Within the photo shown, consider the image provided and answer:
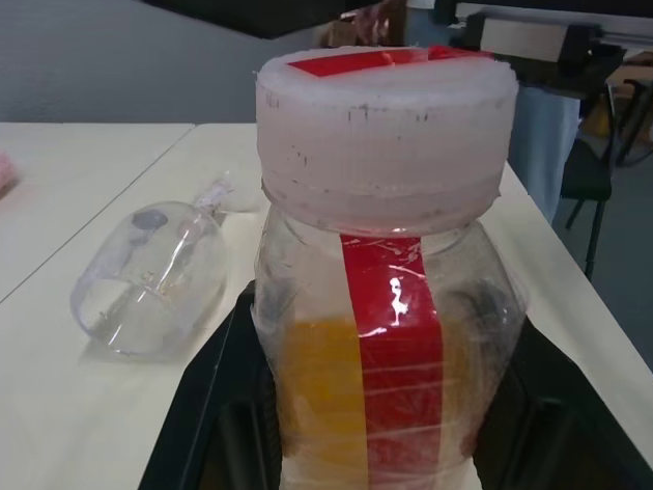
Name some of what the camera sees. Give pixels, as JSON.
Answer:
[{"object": "wine glass", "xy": [153, 277]}, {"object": "drink", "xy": [323, 385]}]

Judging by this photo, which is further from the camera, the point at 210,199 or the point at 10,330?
the point at 210,199

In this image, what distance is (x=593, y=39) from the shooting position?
10.8 cm

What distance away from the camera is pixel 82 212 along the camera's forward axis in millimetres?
387

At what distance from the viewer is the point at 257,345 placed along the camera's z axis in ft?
0.22

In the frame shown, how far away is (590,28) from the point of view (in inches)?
4.18

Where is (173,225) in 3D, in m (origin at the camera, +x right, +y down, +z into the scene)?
(-0.092, -0.012, 0.249)

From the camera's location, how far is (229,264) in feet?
1.02

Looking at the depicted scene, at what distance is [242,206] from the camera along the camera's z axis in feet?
1.24

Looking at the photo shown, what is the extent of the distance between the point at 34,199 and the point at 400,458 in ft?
1.53

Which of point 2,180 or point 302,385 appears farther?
point 2,180

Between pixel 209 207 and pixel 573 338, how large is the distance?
295 mm

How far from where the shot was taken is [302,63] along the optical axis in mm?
63

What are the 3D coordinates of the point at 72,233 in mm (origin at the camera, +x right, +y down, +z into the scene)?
(-222, -11, 358)

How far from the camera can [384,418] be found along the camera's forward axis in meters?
0.06

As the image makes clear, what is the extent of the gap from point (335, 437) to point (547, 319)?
0.797ft

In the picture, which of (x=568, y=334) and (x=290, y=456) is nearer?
(x=290, y=456)
